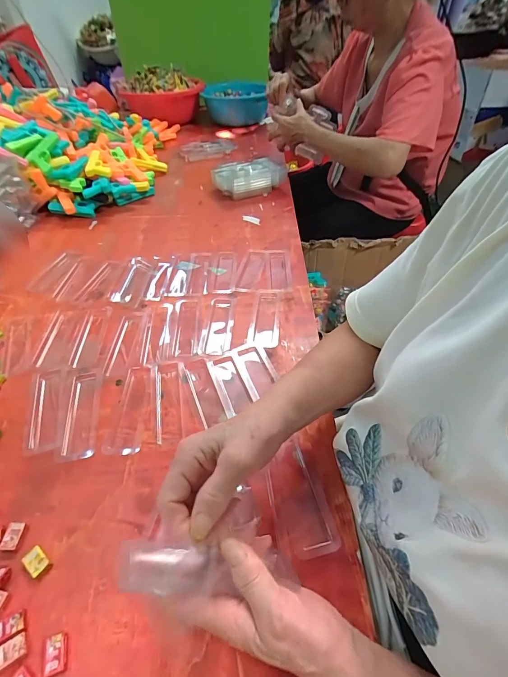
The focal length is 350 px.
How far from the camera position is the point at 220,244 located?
755 millimetres

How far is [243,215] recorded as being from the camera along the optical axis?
2.733 ft

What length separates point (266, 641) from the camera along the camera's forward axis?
22.3 cm

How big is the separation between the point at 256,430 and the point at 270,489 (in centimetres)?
14.7

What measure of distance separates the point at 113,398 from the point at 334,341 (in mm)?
307

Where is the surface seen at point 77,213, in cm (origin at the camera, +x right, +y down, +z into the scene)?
(-42.5, -30.0, 83.3)

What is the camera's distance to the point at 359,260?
101.0cm

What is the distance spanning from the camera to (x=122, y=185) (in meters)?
0.869

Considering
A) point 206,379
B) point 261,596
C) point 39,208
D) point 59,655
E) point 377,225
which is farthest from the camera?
point 377,225

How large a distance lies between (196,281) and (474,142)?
6.388 feet

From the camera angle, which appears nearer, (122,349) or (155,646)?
(155,646)

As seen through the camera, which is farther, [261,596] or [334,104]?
[334,104]

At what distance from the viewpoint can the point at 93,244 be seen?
758 millimetres

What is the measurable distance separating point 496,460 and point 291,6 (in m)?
2.024

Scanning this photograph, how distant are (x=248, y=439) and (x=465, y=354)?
0.533 ft

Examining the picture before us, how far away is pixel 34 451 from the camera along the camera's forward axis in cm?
41.5

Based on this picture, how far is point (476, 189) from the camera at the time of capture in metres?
0.257

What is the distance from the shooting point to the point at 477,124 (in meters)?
1.755

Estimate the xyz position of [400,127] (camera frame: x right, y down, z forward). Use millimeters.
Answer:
(329, -473, 777)

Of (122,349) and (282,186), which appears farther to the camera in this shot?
(282,186)

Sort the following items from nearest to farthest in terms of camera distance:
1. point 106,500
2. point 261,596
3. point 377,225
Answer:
point 261,596
point 106,500
point 377,225

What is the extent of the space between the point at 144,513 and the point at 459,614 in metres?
0.289

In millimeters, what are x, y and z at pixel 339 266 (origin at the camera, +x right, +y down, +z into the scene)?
(252, -214, 1022)
